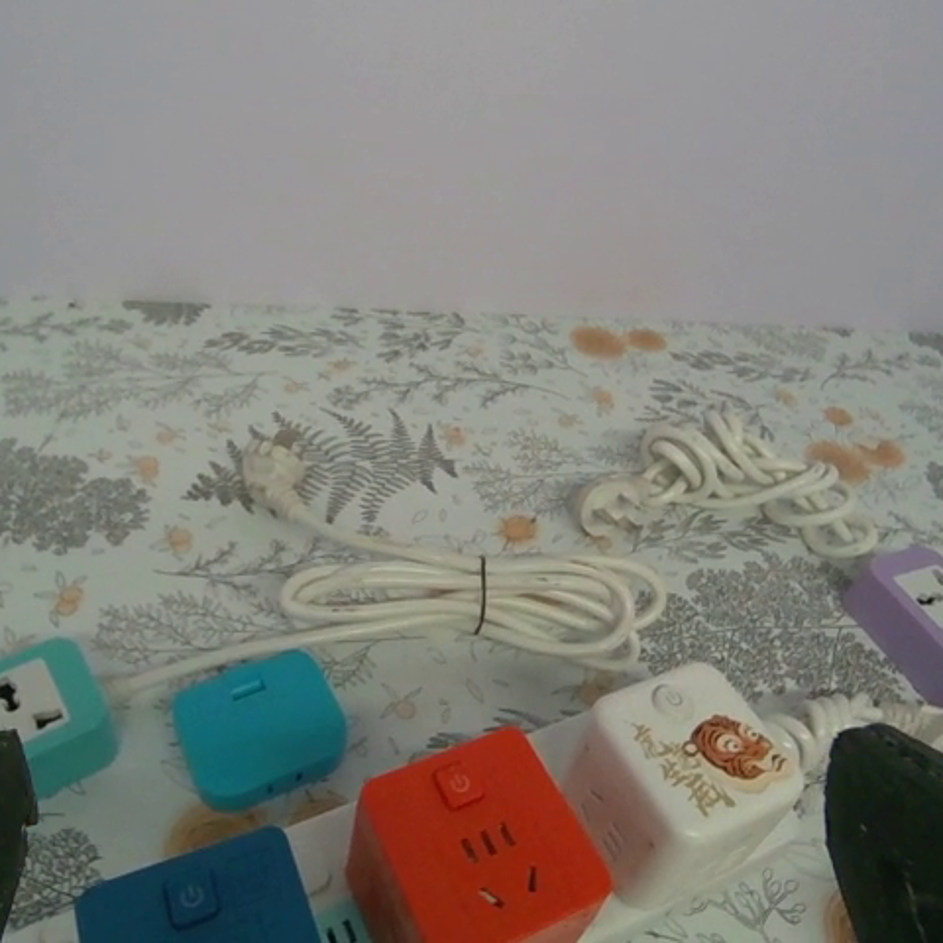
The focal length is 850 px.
How far do I shift left or right to line up with the white tiger cube at (680, 759)? Answer 'not visible' if you can't see it.
=> 8.6 centimetres to the right.
In a straight line, how far is the loose teal cube at (258, 725) from the fingertips? Answer 'not visible' if you can't see it.
=> 27.1 centimetres.
Find a blue cube. Give the pixel, then the depth in centimeters. Answer 'not visible' if you can't see it.
=> (195, 898), 22.7 centimetres
Point to the red cube, then give the depth in centimeters. Answer 'not visible' if you can't see it.
=> (478, 837), 25.1 centimetres
